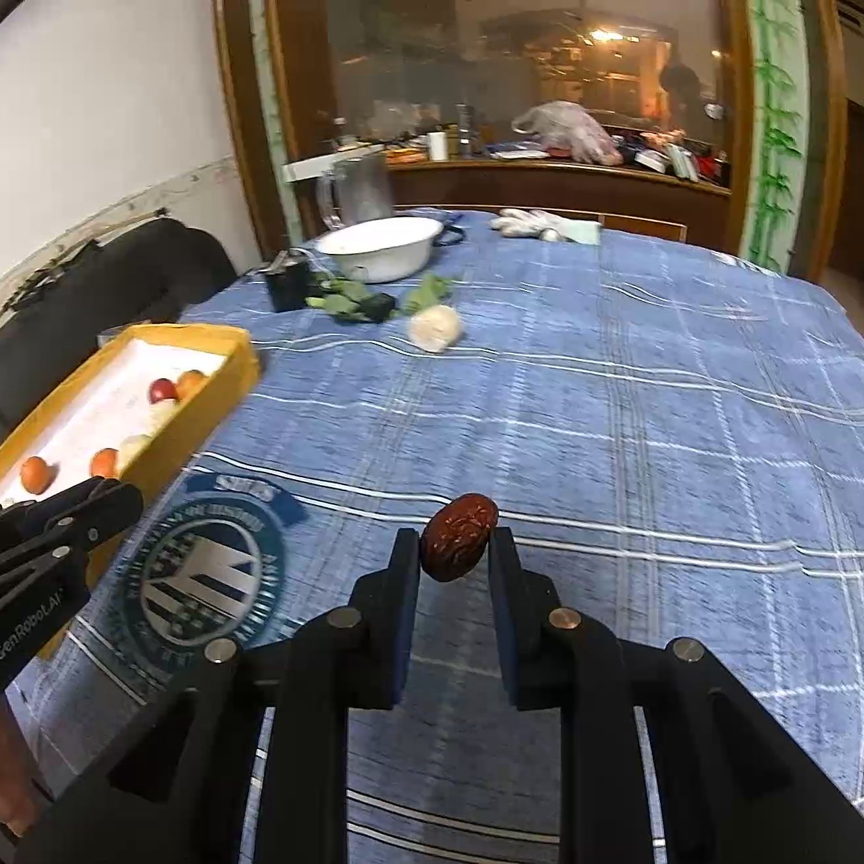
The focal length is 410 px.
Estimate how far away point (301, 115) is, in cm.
83.1
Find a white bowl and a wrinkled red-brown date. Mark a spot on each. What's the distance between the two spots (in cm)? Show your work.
White bowl: pixel (379, 250), depth: about 36.8 cm
Wrinkled red-brown date: pixel (456, 532), depth: about 11.0 cm
Difference in the image plane: about 22.2 cm
Depth difference = 36.8 - 11.0 = 25.8 cm
Total distance = sqrt(difference in the image plane^2 + depth difference^2) = sqrt(22.2^2 + 25.8^2) = 34.0 cm
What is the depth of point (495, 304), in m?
0.352
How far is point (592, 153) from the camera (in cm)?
64.4
